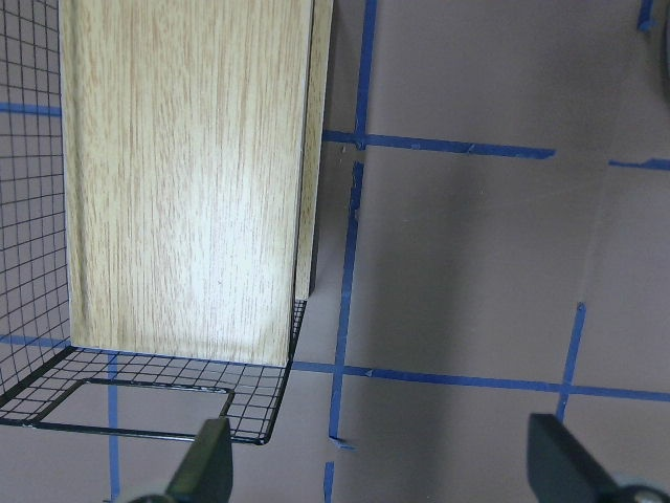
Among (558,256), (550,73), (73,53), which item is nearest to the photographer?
(73,53)

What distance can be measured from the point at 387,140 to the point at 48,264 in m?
0.364

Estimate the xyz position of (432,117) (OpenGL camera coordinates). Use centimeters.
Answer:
(8.9, 12.7, -45.4)

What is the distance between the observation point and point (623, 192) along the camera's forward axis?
0.467 metres

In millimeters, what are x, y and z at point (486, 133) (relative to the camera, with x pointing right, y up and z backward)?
(140, 113, -457)

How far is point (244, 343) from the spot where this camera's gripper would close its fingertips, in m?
0.227

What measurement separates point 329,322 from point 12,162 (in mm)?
348

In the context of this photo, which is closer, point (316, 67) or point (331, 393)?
point (316, 67)

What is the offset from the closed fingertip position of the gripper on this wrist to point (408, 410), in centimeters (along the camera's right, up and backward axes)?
(6.4, -11.1, -36.1)

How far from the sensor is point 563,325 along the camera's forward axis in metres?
0.498

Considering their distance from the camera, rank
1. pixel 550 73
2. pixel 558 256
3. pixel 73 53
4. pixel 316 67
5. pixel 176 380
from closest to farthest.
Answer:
pixel 73 53 < pixel 316 67 < pixel 550 73 < pixel 558 256 < pixel 176 380

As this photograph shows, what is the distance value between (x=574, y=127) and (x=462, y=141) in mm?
105

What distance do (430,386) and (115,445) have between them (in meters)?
0.353

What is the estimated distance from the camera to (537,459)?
0.451 ft

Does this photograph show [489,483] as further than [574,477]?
Yes

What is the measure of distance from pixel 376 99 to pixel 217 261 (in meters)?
0.223

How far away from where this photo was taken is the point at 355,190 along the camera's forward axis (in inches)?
18.52

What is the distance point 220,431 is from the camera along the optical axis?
0.139 metres

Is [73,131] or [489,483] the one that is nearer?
[73,131]

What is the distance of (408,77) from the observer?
446mm

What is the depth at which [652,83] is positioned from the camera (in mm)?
444

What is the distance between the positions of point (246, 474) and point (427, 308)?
275 mm

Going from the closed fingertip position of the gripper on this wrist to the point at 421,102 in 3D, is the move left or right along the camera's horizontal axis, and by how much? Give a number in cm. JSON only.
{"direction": "right", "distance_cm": 6.5}

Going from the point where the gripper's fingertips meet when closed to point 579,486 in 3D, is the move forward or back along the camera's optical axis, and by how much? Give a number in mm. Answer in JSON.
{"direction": "back", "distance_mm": 48}

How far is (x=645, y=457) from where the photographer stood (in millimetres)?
530

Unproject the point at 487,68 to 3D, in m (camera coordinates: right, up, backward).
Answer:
(0.137, 0.169, -0.444)

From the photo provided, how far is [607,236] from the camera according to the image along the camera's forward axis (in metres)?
0.477
